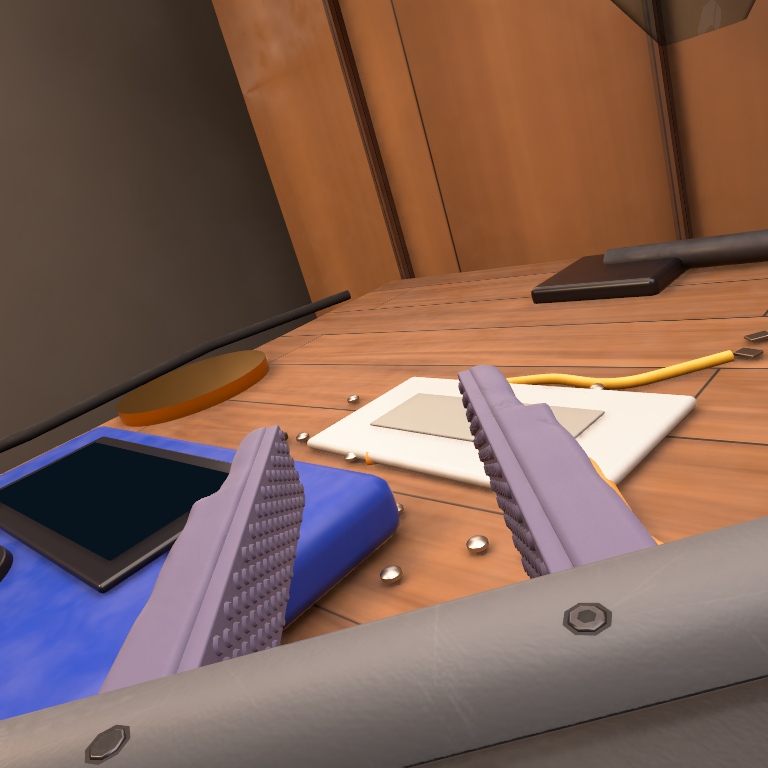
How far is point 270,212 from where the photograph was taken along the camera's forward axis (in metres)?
2.26

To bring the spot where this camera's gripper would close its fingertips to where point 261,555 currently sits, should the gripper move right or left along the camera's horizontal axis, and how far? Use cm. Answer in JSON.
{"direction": "left", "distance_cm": 2.4}

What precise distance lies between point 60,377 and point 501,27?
55.04 inches

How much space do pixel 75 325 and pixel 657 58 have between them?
60.77 inches

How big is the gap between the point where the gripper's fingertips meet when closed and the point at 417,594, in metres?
0.29

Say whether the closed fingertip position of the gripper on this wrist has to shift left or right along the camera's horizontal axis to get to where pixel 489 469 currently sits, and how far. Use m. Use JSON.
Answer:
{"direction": "right", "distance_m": 0.025}

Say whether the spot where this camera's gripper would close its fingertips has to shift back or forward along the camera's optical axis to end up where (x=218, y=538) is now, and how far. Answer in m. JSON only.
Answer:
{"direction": "back", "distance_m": 0.059}

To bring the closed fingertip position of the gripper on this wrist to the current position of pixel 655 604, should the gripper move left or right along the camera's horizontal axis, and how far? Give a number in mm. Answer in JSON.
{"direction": "right", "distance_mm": 28}

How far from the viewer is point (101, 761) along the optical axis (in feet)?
0.22

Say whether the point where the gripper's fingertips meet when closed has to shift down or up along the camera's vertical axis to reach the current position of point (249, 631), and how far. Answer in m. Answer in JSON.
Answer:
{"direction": "down", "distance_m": 0.028}

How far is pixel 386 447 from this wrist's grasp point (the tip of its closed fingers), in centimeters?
47.4

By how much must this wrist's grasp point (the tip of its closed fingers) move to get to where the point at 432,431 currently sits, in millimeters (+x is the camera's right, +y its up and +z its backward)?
(49, -32, -468)

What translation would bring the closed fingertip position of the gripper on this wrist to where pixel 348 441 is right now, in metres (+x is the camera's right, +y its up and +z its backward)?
(-0.036, -0.046, -0.514)

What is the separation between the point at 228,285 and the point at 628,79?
1399 millimetres

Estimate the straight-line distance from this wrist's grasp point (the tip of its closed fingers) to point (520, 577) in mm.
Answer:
285

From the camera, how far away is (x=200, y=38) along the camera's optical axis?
81.28 inches

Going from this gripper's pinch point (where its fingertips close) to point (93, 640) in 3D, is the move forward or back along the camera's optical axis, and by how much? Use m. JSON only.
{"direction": "forward", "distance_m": 0.220}

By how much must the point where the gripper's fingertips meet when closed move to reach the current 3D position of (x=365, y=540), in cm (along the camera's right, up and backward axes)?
(-1.2, -10.0, -30.1)

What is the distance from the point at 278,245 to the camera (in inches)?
90.19

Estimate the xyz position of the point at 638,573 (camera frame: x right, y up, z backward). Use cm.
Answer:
(2.7, -2.0, -6.9)
